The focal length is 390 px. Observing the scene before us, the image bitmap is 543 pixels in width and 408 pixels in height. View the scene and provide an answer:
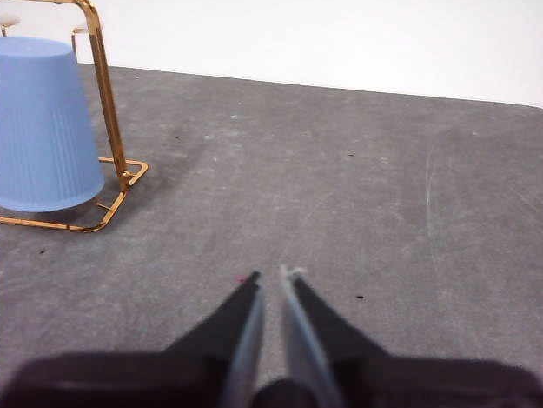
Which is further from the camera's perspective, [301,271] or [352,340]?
[301,271]

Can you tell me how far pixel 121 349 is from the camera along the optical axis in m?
0.24

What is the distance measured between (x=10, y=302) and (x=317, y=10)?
0.61m

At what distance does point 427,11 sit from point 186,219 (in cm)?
54.9

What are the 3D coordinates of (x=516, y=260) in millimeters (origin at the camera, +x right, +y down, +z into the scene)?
(211, 49, 336)

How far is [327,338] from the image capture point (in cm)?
8.5

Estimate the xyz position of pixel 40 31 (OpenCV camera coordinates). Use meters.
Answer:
(-0.427, -0.318, 0.732)

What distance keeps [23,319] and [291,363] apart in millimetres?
235

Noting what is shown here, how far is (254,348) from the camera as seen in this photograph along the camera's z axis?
0.278ft

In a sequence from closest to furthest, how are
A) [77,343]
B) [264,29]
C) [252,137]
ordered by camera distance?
1. [77,343]
2. [252,137]
3. [264,29]

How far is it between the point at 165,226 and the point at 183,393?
0.30m

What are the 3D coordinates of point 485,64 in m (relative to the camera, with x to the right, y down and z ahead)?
(0.369, -0.241, 0.674)

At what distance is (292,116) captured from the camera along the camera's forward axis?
59.0 centimetres

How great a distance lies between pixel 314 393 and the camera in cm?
7.4

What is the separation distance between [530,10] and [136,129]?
63.6 cm

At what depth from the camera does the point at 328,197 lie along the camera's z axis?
0.41m

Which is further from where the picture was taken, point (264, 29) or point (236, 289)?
point (264, 29)

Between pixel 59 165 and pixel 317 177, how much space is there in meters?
0.26

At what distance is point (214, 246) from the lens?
0.33 metres

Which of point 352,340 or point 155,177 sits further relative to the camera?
point 155,177

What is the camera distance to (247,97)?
2.118 feet

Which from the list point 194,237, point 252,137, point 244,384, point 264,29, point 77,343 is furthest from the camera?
point 264,29

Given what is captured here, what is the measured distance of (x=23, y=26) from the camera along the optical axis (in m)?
0.73
